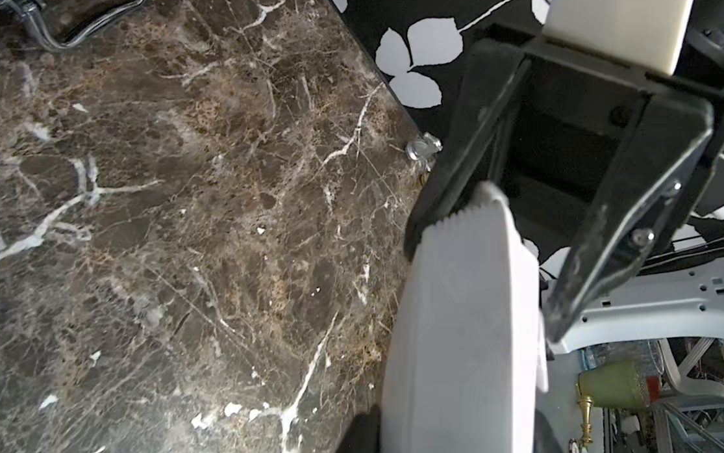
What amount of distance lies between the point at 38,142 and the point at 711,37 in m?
0.400

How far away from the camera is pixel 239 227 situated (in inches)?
16.36

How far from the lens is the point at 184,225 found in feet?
1.261

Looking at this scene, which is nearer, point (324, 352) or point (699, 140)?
point (699, 140)

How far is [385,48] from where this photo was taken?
2.293 feet

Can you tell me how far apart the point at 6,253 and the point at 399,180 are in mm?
397

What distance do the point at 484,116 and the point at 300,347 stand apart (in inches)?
13.05

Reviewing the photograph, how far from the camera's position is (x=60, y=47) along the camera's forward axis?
1.139 feet

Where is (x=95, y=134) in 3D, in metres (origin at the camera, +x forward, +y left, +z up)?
(0.357, 0.188, 0.065)

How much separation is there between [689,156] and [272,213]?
37.7 centimetres

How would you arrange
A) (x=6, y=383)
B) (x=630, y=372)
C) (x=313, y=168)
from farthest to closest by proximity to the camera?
(x=630, y=372) > (x=313, y=168) > (x=6, y=383)

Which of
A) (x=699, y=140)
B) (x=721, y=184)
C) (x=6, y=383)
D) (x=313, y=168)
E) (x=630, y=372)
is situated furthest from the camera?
(x=630, y=372)

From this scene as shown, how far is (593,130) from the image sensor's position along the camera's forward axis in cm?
13.9

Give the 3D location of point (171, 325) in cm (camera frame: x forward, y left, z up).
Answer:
(35.9, 13.2, -6.5)

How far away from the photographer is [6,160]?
0.319 metres

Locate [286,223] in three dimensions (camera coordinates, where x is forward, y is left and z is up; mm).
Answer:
(451, 69, 5)

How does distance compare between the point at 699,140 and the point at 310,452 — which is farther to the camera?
the point at 310,452

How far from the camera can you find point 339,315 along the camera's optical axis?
0.467m

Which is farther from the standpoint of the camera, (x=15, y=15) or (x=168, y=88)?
(x=168, y=88)

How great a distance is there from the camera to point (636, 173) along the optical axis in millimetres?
109

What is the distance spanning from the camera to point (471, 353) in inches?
3.05

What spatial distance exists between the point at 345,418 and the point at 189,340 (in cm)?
16.1

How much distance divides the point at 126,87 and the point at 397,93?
438mm
